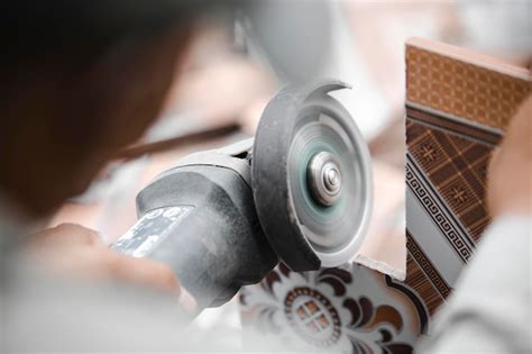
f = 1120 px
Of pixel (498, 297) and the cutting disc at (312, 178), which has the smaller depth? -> Pixel (498, 297) is the nearer one.
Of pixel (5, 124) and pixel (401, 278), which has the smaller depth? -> Pixel (5, 124) is the nearer one.
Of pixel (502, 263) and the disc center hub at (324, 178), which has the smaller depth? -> Pixel (502, 263) is the nearer one.
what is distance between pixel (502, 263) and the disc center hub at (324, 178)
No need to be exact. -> Best guess: 19 centimetres.
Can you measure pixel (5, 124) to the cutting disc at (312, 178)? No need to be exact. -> Close to 27 centimetres.
